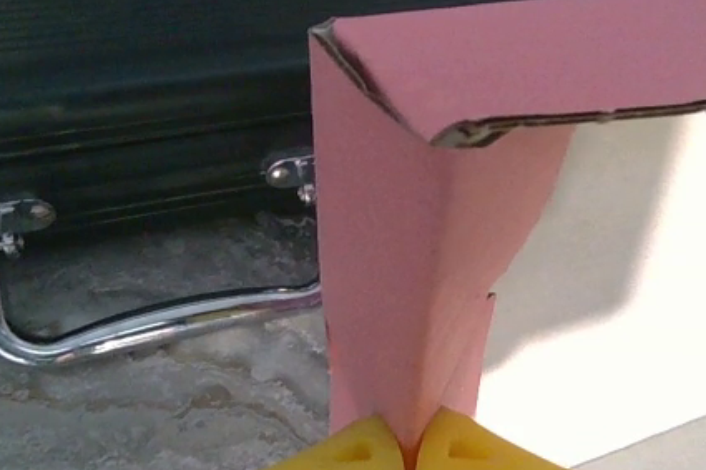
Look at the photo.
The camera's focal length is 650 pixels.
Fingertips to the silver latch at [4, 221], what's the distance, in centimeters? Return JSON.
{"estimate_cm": 13.4}

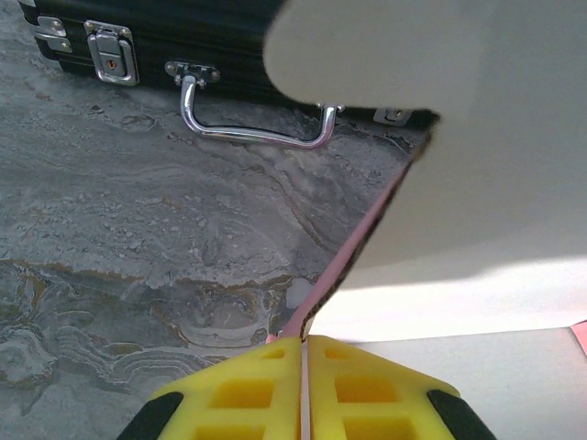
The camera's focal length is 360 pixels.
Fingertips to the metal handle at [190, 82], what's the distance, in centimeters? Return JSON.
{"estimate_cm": 20.0}

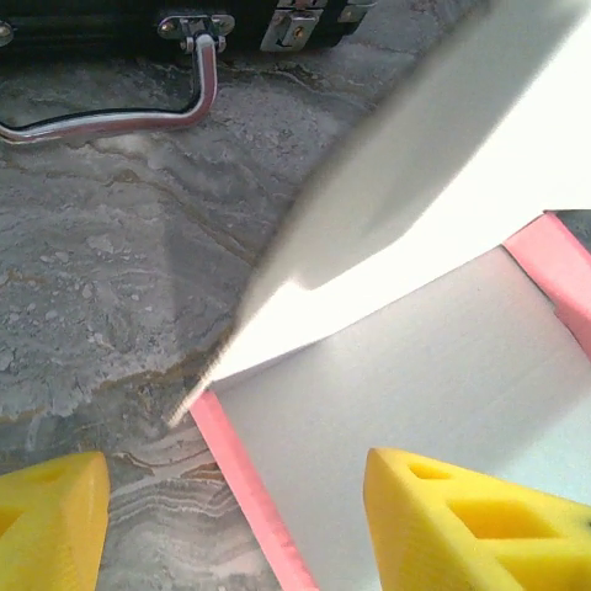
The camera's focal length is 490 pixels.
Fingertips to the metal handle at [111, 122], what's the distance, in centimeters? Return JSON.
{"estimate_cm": 16.2}

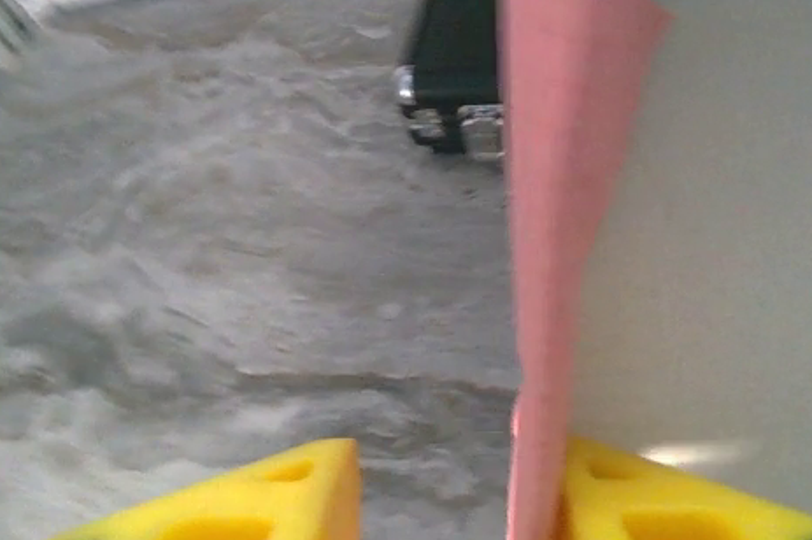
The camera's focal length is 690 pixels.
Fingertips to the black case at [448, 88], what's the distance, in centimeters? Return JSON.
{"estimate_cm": 29.3}

